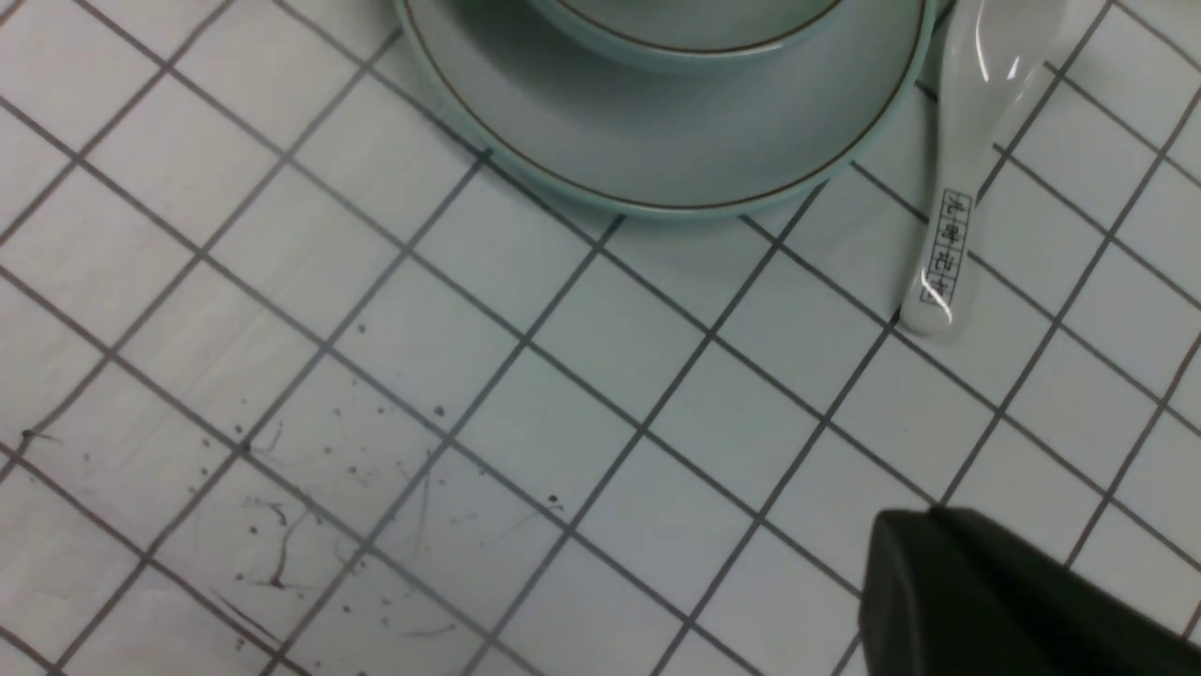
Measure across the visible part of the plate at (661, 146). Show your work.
Physical size ≈ 14.0 cm
Opposite edges: (458, 109), (895, 109)
Size in the image = 895 - 458 = 437 px
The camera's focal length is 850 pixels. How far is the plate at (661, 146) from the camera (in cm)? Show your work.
Depth = focal length * physical size / size in the image = 850 * 14.0 / 437 = 27.2 cm
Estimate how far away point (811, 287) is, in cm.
29.0
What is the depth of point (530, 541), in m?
0.266
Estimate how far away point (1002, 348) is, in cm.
29.7
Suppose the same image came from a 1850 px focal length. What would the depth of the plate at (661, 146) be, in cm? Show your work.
Depth = focal length * physical size / size in the image = 1850 * 14.0 / 437 = 59.3 cm
